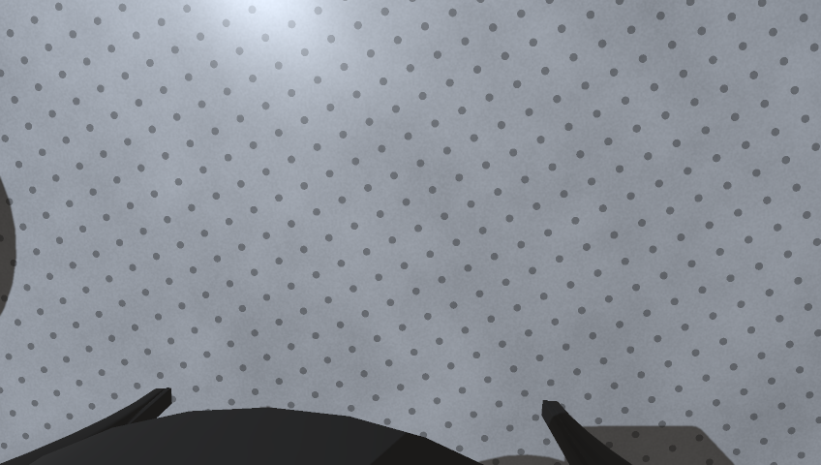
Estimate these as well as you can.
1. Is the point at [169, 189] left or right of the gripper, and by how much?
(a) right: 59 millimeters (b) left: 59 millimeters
b
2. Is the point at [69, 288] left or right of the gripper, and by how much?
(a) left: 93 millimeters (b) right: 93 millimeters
a
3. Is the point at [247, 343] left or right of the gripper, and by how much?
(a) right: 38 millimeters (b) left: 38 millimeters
b
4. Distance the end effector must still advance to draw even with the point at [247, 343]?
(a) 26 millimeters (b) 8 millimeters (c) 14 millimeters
a
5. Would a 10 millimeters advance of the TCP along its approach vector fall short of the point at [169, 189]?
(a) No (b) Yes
b
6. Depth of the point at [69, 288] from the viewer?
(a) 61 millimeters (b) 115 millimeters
b
